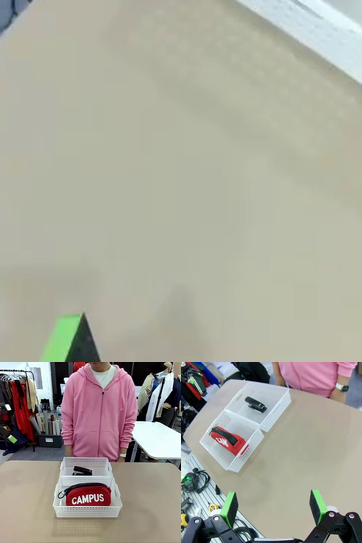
The picture puts the tabletop at (171, 183) at a depth of 0.41 m.
The picture puts the spot at (294, 79) at a depth of 0.44 m.
The picture puts the spot at (209, 254) at a depth of 0.40 m.
The picture puts the spot at (359, 338) at a depth of 0.40 m.
